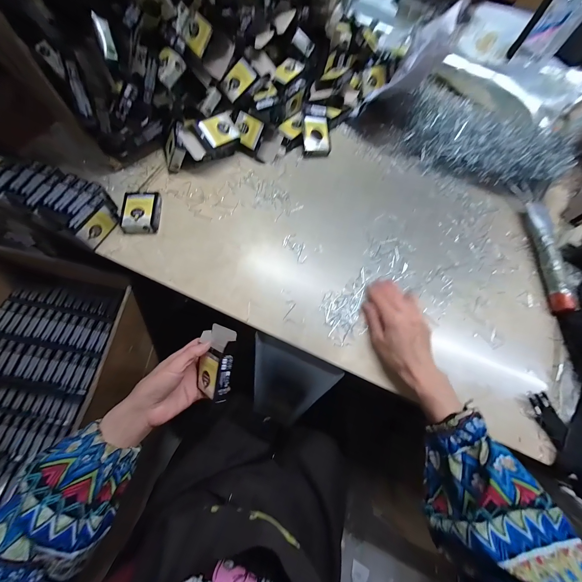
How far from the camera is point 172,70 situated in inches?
16.10

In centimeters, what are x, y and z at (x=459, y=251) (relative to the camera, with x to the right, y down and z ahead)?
(30.4, -7.1, 44.8)

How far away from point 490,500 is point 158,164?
686 mm

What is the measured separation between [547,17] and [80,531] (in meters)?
1.180

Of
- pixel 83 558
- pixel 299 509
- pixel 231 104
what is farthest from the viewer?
pixel 231 104

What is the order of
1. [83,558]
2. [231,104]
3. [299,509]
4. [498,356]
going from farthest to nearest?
[231,104] > [299,509] > [498,356] > [83,558]

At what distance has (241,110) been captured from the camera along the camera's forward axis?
0.491 meters

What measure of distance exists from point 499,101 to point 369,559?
1403 mm

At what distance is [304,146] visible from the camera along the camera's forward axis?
1.647 feet

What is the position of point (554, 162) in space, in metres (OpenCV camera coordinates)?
(0.472, -0.231, 0.446)

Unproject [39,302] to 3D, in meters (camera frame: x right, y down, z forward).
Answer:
(-0.547, 0.025, 0.541)

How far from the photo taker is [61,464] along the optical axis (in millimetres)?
264

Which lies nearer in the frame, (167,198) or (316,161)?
(167,198)

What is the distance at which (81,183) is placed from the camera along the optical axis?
39.5cm

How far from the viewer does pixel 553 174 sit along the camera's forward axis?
45.2 centimetres

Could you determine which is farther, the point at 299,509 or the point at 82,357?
the point at 82,357

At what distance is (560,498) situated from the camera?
349mm

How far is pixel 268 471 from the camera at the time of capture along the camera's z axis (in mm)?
480

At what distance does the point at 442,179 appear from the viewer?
50.8cm

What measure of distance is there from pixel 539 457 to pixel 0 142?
106.4cm

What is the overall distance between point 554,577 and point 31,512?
0.469 metres

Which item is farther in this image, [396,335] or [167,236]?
[167,236]

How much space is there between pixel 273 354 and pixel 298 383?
0.063 metres
